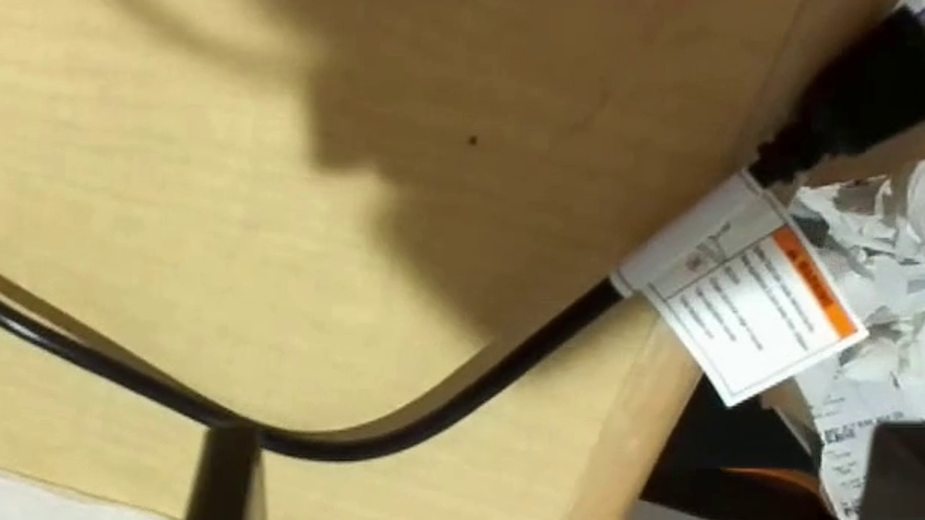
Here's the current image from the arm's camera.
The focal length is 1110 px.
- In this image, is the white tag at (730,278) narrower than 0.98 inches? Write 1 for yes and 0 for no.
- 0
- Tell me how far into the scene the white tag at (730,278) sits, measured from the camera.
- 12.5 inches
